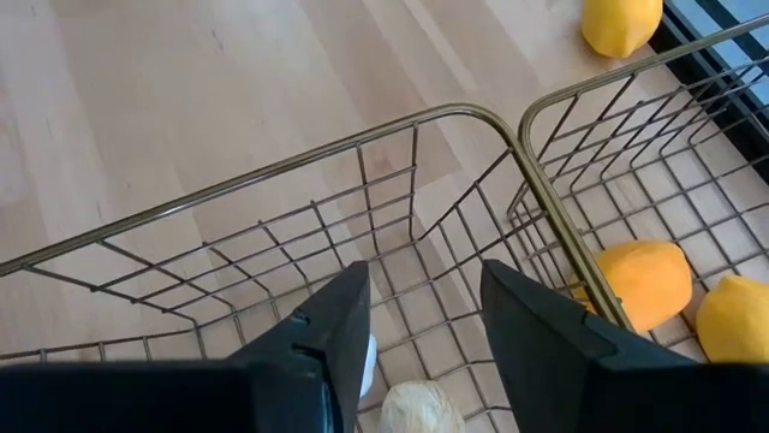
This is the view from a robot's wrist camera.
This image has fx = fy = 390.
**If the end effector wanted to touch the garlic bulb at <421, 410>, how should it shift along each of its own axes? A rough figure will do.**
right: 1 cm; down: 12 cm; forward: 7 cm

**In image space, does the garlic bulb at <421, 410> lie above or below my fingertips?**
below

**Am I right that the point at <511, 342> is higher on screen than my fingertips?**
no

